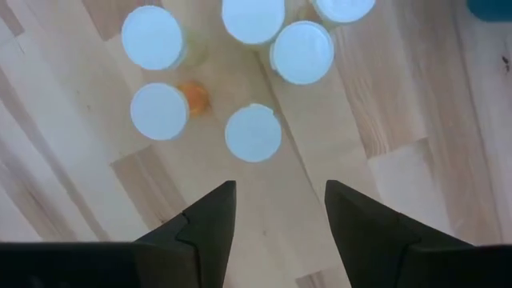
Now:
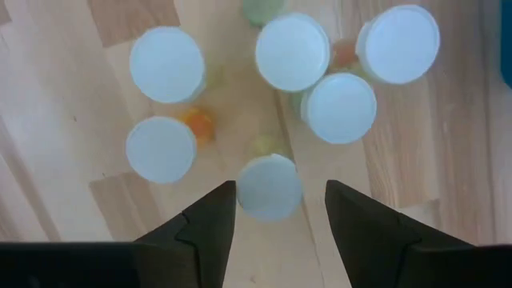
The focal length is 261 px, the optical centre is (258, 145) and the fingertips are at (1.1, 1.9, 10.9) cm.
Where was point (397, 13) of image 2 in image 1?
out of view
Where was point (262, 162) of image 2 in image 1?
[243, 112]
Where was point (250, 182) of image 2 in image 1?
[237, 129]
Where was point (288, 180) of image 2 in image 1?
[269, 124]
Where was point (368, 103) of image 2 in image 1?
[325, 43]
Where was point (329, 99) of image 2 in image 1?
[289, 46]
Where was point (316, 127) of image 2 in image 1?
[283, 72]
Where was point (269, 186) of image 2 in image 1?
[253, 130]
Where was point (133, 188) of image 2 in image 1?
[147, 162]
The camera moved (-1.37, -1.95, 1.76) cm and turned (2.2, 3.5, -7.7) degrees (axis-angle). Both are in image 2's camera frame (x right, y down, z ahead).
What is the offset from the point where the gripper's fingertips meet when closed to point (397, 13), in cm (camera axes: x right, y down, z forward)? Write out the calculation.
Same point in image 1: out of view, so can't triangulate
Depth ≈ 9.0 cm
Right of the camera = (x - centre x) · depth / focal length = (397 - 258) · 9.0 / 261 = 4.8 cm
Down from the camera = (y - centre y) · depth / focal length = (13 - 145) · 9.0 / 261 = -4.6 cm
From the fingertips = (right, down, depth) - fingertips = (4.8, -4.6, 9.0) - (1.1, 1.9, 10.9) = (3.7, -6.5, -1.9) cm
Between the fingers? no
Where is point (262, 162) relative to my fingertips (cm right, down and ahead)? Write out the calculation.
Same point in image 1: (243, 112)
Lens distortion: small
Corrected for the turn = (243, 112) rotated by (-2.2, -3.5, 7.7) degrees = (231, 119)
Parallax in y = 119 - 162 = -43 px
Pixels from centre = 119 - 145 = -26 px
Depth = (focal length · move down - pixels from centre · move ahead) / parallax = (261 · (-1.95) - (-26) · 1.76) / (-43) = (-508.95 - (-45.76)) / (-43) = -463.19 / (-43) = 10.8 cm
Right of the camera = (x - centre x) · depth / focal length = (262 - 258) · 10.8 / 261 = 0.2 cm
Down from the camera = (y - centre y) · depth / focal length = (162 - 145) · 10.8 / 261 = 0.7 cm
From the fingertips = (right, down, depth) - fingertips = (0.2, 0.7, 10.8) - (1.1, 1.9, 10.9) = (-0.9, -1.2, -0.1) cm
Between the fingers? maybe
